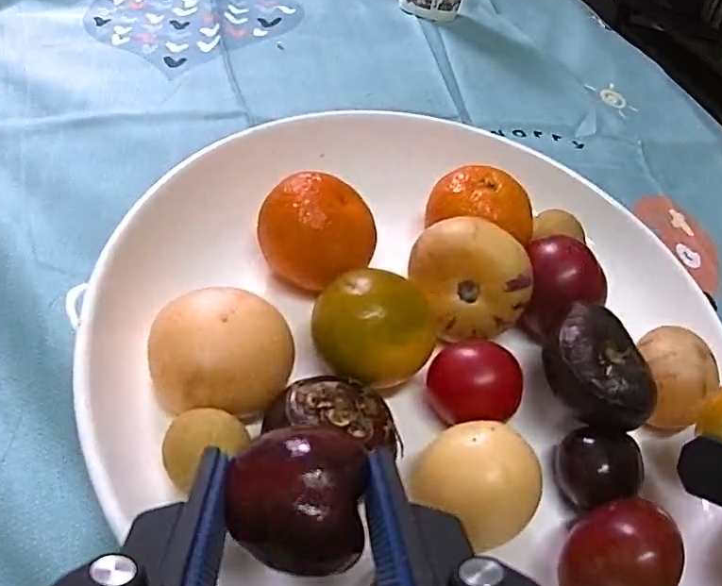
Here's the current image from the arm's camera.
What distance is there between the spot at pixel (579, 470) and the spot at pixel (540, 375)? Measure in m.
0.052 m
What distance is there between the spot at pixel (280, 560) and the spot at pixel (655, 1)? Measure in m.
1.313 m
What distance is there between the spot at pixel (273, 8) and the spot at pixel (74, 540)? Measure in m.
0.396 m
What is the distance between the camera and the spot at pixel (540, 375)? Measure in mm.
218 mm
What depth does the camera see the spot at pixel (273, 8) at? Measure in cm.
40.8 cm
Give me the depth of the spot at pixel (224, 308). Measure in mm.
167 mm
